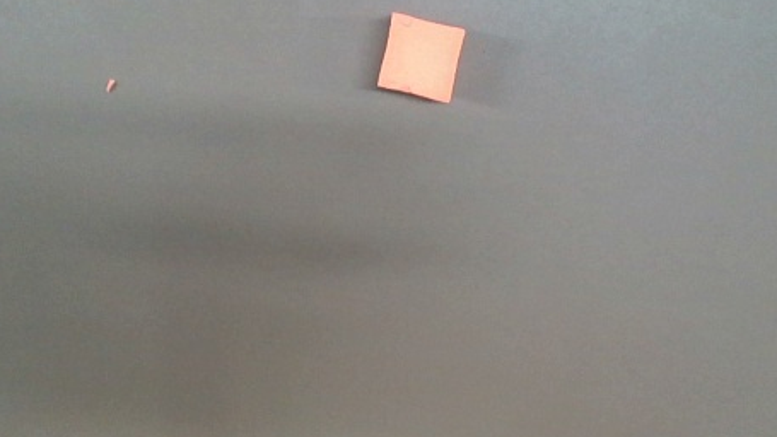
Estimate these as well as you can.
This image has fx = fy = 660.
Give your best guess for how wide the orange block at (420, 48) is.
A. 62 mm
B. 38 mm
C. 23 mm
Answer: A
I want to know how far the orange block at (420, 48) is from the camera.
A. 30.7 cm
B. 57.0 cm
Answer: B
